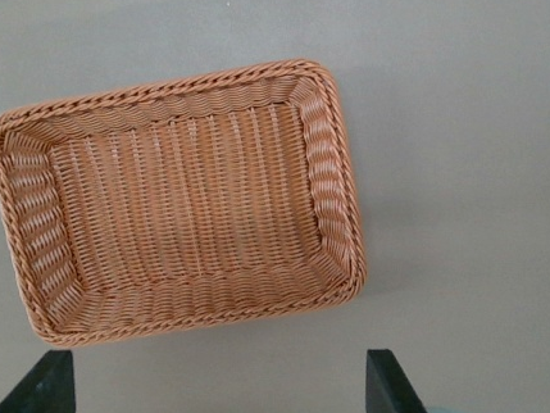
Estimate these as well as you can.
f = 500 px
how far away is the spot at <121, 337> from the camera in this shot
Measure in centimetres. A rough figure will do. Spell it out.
Fifty centimetres
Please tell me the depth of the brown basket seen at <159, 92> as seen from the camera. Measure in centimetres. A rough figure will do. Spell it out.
Forty-six centimetres
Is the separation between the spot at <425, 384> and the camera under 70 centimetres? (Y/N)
Y
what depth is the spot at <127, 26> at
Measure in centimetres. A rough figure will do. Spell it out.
Fifty-one centimetres
